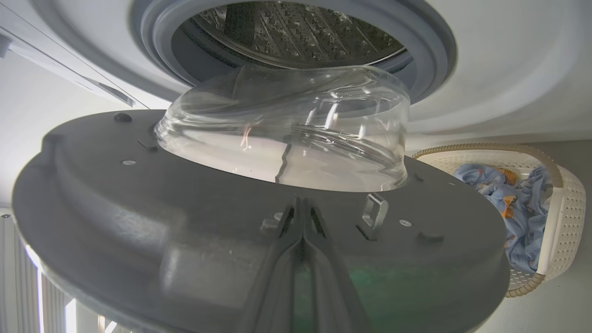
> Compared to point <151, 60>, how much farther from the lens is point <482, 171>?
21.9 centimeters.
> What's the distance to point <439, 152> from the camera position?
49.0 centimeters.
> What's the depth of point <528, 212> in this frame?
33.7 centimeters.
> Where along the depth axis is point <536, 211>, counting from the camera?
33.0 centimeters.
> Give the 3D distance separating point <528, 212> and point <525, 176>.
10.8 centimeters.
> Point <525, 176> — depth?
40.7 centimeters.
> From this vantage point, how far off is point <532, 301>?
39.2 centimeters.
